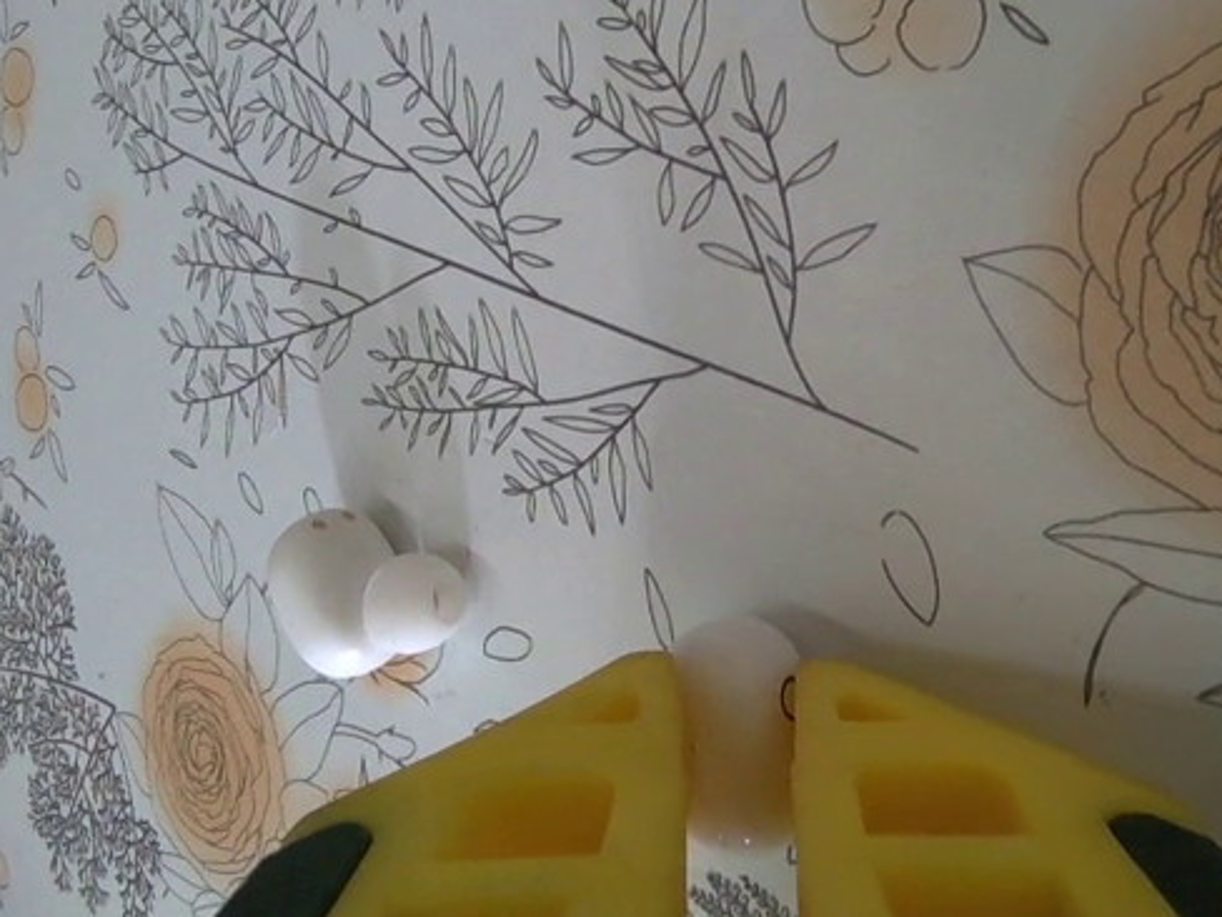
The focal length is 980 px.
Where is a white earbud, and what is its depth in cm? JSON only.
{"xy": [737, 747], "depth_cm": 9.1}
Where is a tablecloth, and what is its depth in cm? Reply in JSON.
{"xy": [1045, 113], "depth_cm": 8.4}
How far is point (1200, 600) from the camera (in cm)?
7.9
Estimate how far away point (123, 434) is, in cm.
16.8
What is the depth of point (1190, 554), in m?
0.08
